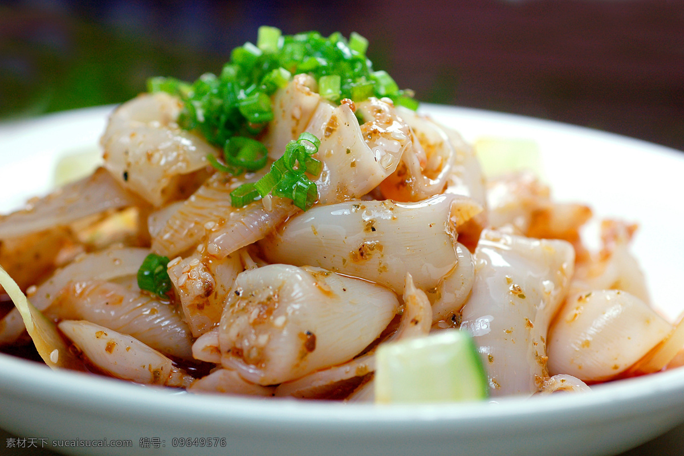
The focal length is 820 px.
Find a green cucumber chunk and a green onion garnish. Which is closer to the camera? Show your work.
Green cucumber chunk: at (430, 369), depth ~ 12.2 cm
Green onion garnish: at (271, 74), depth ~ 17.3 cm
Compare the depths: 12.2 < 17.3
Closer to the camera: green cucumber chunk
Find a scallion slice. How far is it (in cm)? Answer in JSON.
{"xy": [245, 153], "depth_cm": 16.9}
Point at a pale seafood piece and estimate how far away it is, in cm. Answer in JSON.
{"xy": [377, 240], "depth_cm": 15.2}
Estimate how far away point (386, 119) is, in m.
0.163
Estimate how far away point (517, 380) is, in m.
0.150
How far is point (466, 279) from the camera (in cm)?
15.8
